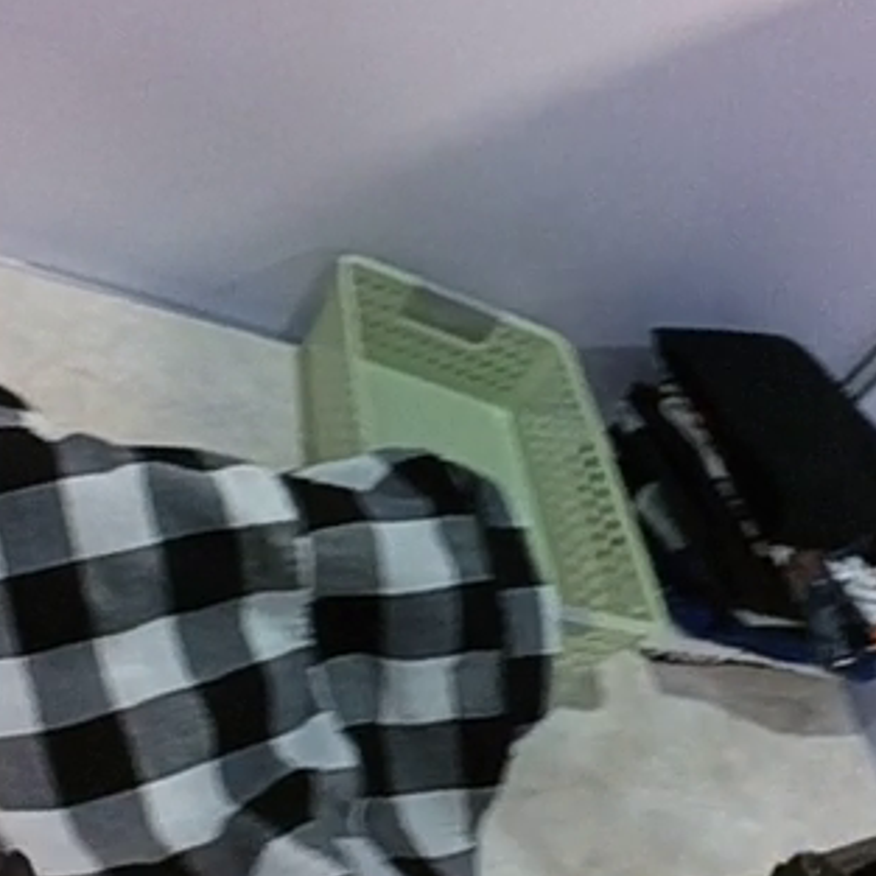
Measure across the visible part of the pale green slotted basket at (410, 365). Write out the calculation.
True size ≈ 32.3 cm
Opposite edges: (328, 293), (662, 619)
Size in pixels = √((662 - 328)² + (619 - 293)²) = 467 px
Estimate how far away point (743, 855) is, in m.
0.590
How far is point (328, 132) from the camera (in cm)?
63.2
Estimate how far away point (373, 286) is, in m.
0.709
